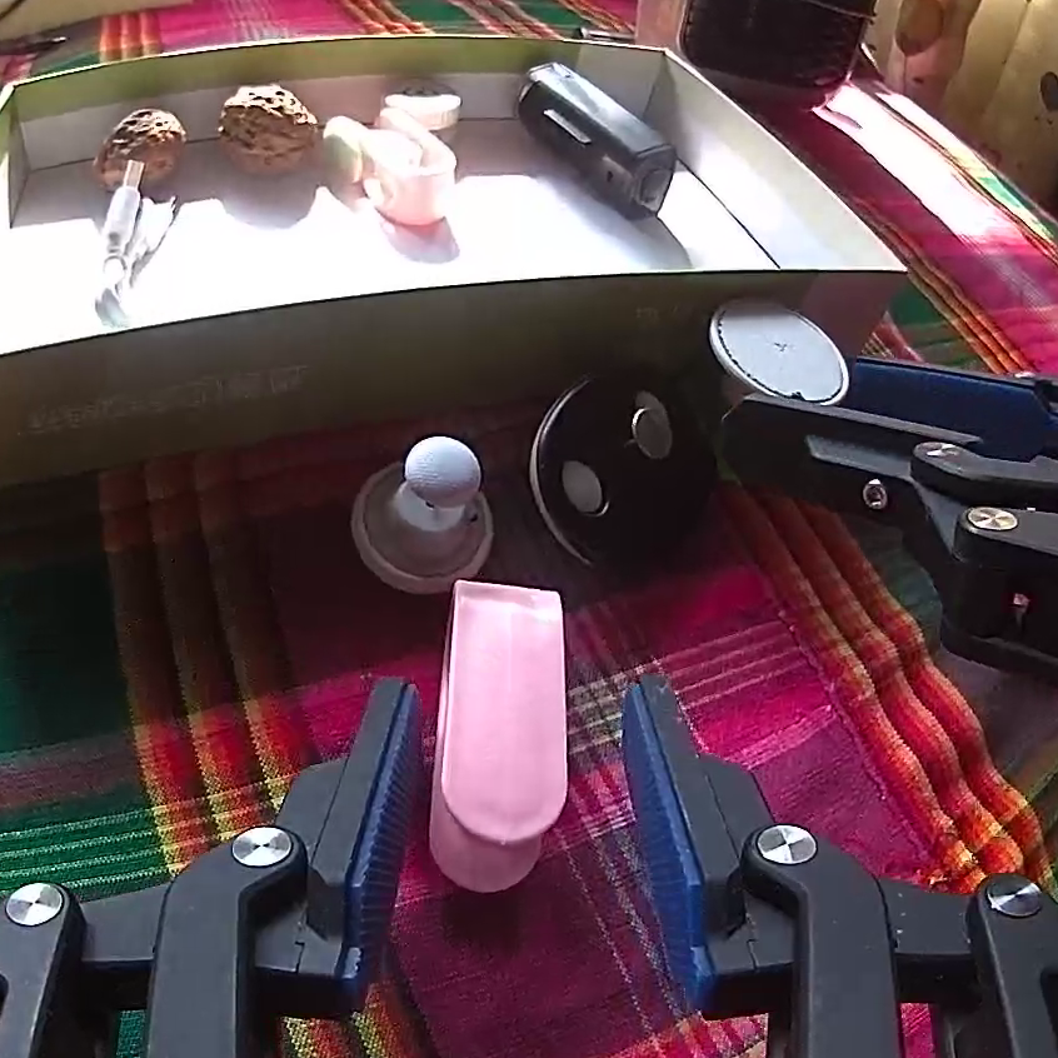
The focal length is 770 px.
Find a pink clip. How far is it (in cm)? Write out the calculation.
Pixel: (499, 742)
Edges: (437, 734), (566, 745)
Size in the image = sqrt((566 - 437)**2 + (745 - 734)**2) = 129 px
Actual size ~ 1.8 cm
Depth = focal length * actual size / size in the image = 770 * 1.8 / 129 = 10.7 cm
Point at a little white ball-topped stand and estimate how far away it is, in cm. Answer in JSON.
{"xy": [424, 514], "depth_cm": 13.2}
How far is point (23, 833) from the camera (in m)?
0.101
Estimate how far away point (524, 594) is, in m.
0.121
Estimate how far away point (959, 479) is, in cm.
10.0
